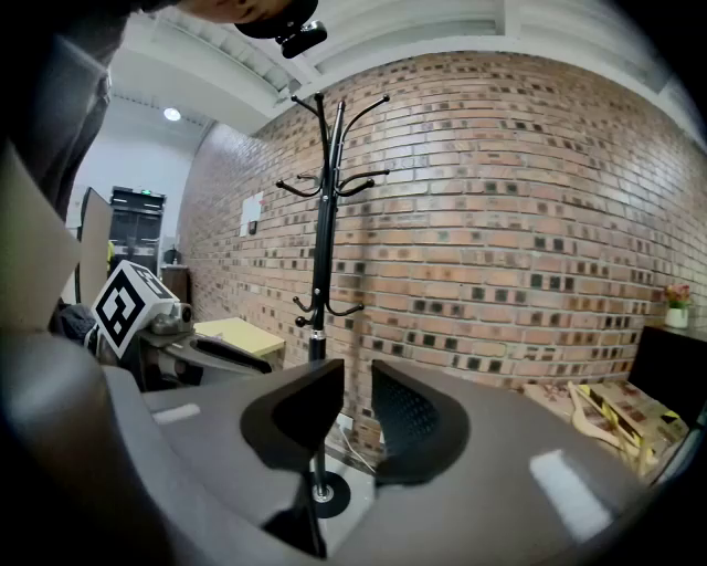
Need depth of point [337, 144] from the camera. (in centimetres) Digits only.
41.4
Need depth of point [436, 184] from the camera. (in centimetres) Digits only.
52.7
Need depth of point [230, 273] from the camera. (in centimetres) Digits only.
124.1
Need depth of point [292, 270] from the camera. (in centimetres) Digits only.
86.4
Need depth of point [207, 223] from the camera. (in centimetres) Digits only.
161.1
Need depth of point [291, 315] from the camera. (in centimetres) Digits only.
88.2
